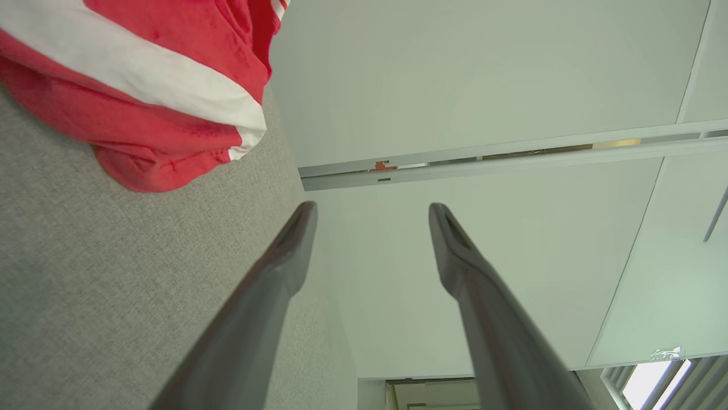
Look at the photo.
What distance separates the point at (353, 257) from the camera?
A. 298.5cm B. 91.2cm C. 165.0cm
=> B. 91.2cm
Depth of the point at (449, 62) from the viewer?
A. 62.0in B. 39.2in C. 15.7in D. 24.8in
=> D. 24.8in
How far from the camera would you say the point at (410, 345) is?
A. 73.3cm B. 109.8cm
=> B. 109.8cm
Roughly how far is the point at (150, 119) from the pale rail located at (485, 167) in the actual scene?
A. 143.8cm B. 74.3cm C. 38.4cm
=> B. 74.3cm
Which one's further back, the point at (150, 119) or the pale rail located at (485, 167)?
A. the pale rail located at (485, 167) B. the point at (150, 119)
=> A. the pale rail located at (485, 167)
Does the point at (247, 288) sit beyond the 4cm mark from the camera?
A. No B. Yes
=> B. Yes
